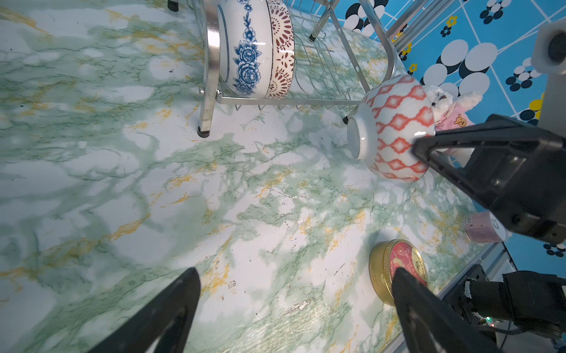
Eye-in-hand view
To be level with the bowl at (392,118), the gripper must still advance 5 inches.
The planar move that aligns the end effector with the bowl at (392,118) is 4 inches right and 2 inches up.
